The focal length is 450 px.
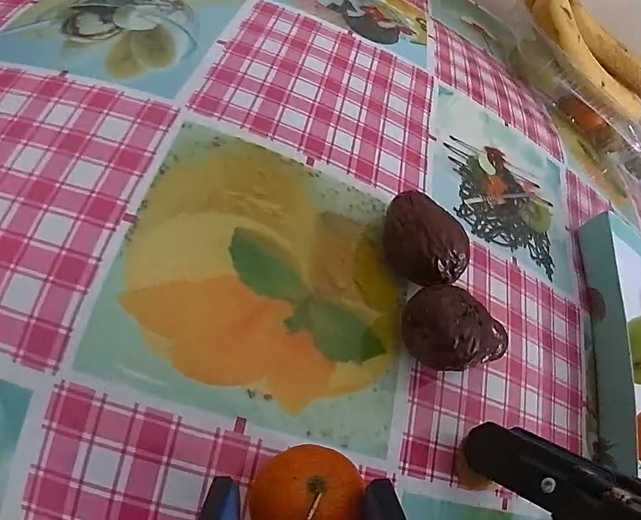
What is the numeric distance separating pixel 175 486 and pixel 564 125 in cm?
42.5

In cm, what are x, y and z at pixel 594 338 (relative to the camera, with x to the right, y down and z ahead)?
(17.1, 3.8, 24.0)

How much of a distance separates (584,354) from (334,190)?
0.177 m

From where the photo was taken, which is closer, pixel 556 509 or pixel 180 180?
pixel 556 509

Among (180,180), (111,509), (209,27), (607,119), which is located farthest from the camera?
(607,119)

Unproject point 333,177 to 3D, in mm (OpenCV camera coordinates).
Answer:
(6, -38, 203)

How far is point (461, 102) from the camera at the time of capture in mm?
285

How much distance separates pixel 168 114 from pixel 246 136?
3.6cm

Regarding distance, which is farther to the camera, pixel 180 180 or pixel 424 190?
pixel 424 190

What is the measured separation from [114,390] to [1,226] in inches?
2.97

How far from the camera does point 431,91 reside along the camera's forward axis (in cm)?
27.6

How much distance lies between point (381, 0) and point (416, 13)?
0.115ft

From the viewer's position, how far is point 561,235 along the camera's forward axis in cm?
27.5

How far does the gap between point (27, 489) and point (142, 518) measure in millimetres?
38

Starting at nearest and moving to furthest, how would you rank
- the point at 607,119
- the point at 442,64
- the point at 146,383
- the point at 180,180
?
1. the point at 146,383
2. the point at 180,180
3. the point at 442,64
4. the point at 607,119

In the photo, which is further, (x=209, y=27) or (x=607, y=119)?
(x=607, y=119)

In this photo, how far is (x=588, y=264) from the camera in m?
0.265

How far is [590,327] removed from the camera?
24.8cm

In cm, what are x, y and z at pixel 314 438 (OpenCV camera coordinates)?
(-0.2, 6.0, 14.3)

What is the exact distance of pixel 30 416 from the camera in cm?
11.0

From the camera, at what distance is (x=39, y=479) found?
10.2 cm

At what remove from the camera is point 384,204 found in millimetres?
210

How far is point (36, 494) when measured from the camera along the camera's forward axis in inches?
3.90
